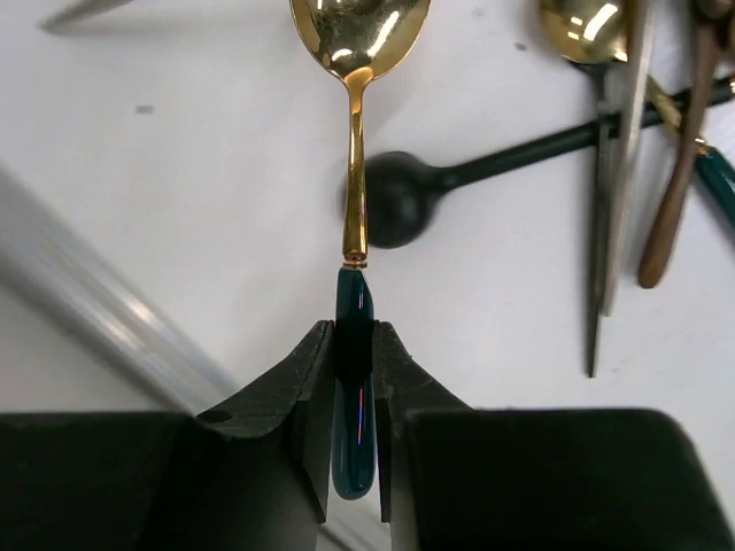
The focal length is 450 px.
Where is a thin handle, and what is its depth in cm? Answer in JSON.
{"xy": [659, 246], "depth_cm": 20.4}
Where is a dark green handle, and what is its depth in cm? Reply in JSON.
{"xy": [716, 171], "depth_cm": 18.9}
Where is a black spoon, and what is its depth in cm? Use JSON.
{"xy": [407, 188], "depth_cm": 20.3}
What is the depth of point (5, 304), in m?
0.32
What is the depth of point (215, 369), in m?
0.30
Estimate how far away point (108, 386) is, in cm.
33.1
